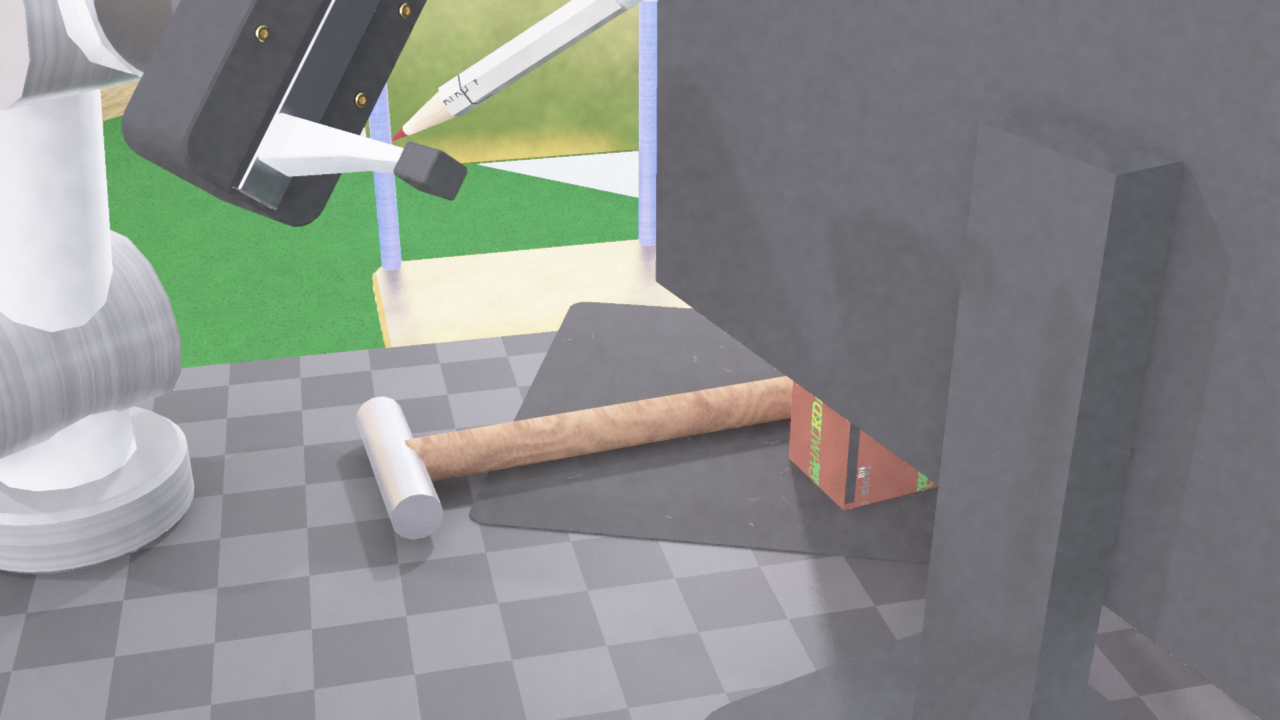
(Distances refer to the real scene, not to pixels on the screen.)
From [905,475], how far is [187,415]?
0.42m

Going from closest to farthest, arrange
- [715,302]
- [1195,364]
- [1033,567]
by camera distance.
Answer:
1. [1195,364]
2. [1033,567]
3. [715,302]

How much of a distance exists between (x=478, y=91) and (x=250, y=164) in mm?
87

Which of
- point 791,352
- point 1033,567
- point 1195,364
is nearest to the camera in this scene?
point 1195,364

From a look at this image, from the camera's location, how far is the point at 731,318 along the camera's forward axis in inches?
24.80

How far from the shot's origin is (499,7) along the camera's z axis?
74.13 inches

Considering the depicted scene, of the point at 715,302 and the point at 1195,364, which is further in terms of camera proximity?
the point at 715,302

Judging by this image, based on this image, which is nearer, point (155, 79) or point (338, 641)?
point (155, 79)

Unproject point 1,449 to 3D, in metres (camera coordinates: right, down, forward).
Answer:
(-0.300, 0.042, 0.657)

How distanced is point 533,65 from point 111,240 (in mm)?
386

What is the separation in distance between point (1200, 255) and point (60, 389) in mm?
510

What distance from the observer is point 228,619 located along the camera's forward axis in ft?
2.15

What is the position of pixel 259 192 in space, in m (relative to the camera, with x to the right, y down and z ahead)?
(-0.121, -0.053, 0.443)

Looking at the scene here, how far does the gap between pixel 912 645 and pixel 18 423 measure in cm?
42.4

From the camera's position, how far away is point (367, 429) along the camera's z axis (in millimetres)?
773

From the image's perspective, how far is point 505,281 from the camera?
195.8cm

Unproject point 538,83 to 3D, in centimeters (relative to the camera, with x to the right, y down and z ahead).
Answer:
(-14.1, -38.4, 194.2)

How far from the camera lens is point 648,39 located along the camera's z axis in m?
1.94

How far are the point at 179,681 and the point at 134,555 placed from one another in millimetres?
110

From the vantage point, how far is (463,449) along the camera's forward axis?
29.70 inches

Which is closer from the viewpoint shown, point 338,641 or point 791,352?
point 791,352

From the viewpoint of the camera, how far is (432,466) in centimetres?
74.9

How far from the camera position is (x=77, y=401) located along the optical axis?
2.202ft
